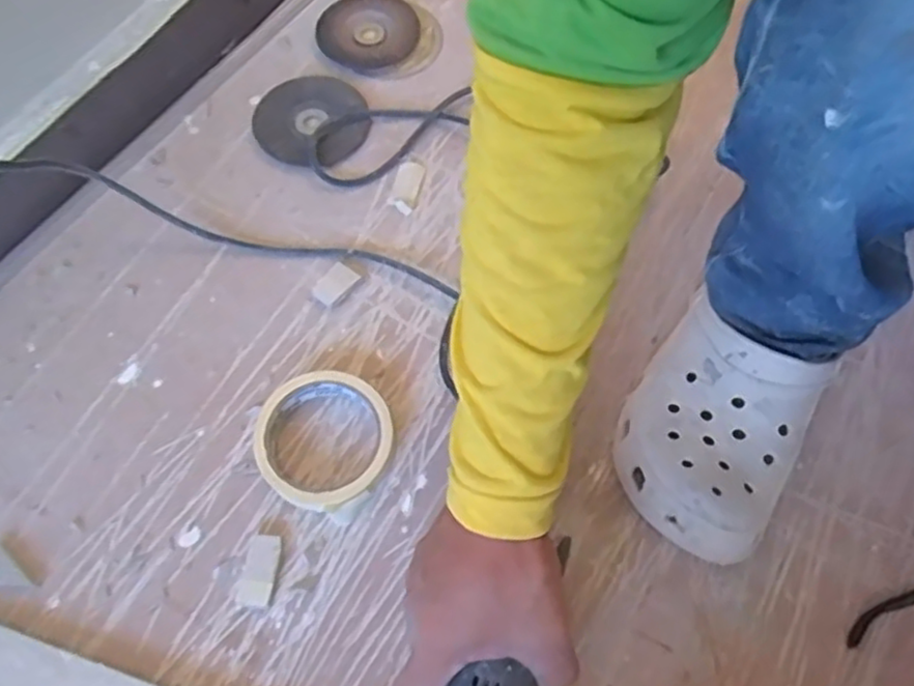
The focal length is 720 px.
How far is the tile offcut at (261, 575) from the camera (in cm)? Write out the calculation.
Opposite edges: (268, 534), (249, 607)
True size: about 5.0 cm
Size in pixels = sqrt((268 - 249)^2 + (607 - 534)^2) = 75 px
Distance = focal length * true size / size in pixels = 720 * 5.0 / 75 = 48.0 cm
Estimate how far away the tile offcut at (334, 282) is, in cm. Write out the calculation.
Opposite edges: (350, 267), (320, 302)
True size: about 3.7 cm
Size in pixels = sqrt((350 - 320)^2 + (302 - 267)^2) = 46 px
Distance = focal length * true size / size in pixels = 720 * 3.7 / 46 = 57.9 cm
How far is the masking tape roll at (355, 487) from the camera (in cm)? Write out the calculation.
Opposite edges: (323, 370), (323, 512)
True size: about 10.1 cm
Size in pixels = 512 - 370 = 142 px
Distance = focal length * true size / size in pixels = 720 * 10.1 / 142 = 51.2 cm
